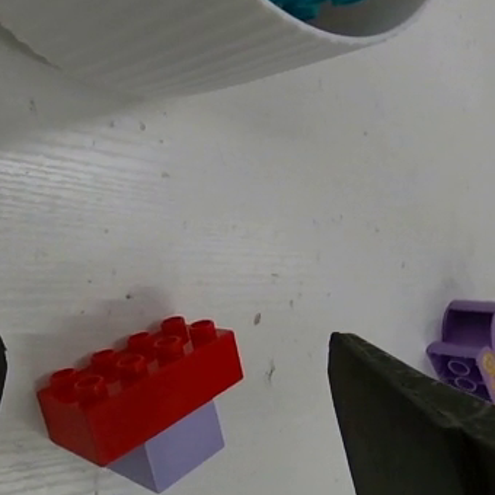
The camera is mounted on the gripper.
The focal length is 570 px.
Input: I want to know how far the red brick @ [140, 386] is from the camera.
Output: Looks like 176mm.
Input: how long is the lilac brick @ [173, 452] actually, not in the image
Output: 36mm.
Input: Estimate the true distance between the red brick @ [140, 386] and the lilac brick @ [173, 452].
Output: Approximately 27mm.
